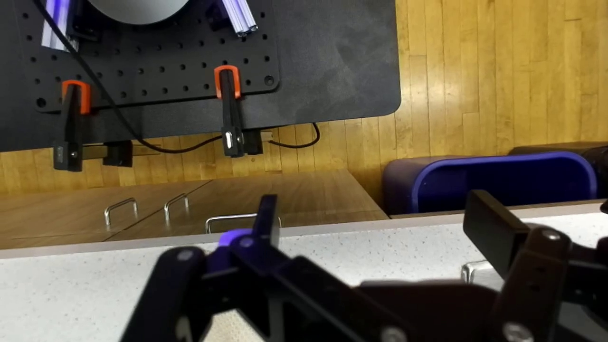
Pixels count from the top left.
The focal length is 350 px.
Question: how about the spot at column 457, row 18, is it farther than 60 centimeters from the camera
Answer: yes

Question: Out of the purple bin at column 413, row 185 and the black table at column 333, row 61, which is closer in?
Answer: the black table

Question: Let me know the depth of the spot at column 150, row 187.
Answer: 102.8 centimeters

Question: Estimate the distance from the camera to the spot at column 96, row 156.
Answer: 46.7 centimeters

